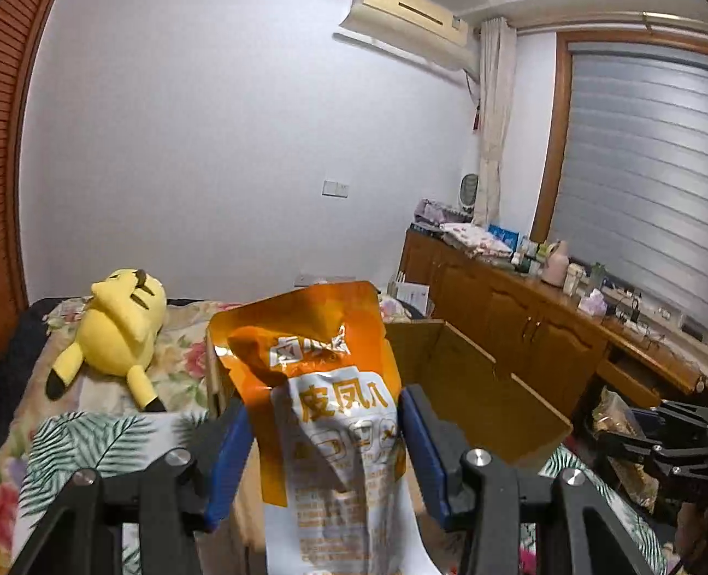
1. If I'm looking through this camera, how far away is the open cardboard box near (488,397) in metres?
0.37 metres.
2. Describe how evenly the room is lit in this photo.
The room is lit fairly evenly, with no harsh shadows across the wall.
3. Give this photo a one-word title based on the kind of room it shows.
Bedroom
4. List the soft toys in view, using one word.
Plush
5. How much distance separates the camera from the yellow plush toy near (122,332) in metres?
0.66 metres.
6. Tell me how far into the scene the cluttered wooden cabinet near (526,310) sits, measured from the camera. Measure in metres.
1.47 metres.
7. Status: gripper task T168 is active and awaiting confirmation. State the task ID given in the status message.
Task T168
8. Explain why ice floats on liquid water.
Ice floats because it is less dense than liquid water.
